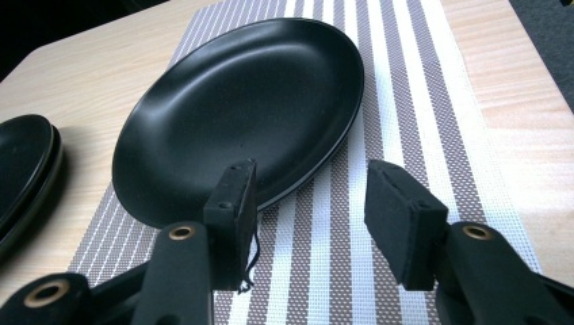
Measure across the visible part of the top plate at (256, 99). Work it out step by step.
Real size ≈ 20.2 cm
Edges: (118, 198), (356, 50)
Size in pixels = sqrt((356 - 118)^2 + (198 - 50)^2) = 280 px
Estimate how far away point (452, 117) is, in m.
0.19
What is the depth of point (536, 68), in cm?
18.6
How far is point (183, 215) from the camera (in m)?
0.20
